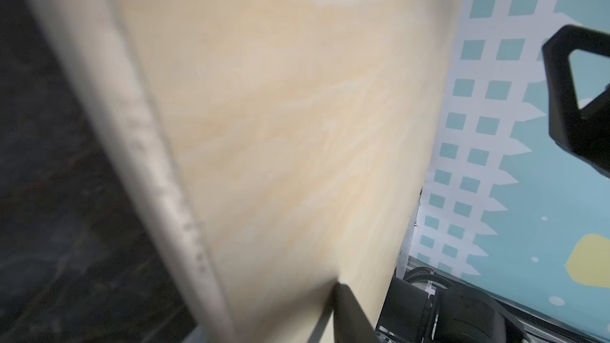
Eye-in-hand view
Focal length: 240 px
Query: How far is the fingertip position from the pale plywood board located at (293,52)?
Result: 8.6 centimeters.
